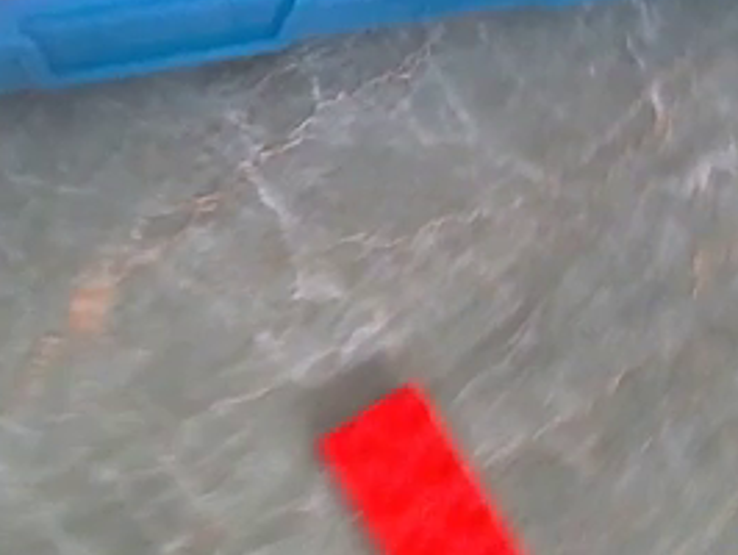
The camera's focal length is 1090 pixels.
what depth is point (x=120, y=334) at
approx. 31.4 centimeters
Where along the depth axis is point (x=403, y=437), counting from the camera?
approx. 30.6 centimeters
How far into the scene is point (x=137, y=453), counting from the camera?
approx. 30.9 centimeters
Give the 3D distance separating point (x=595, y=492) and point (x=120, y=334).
approx. 14.8 centimeters
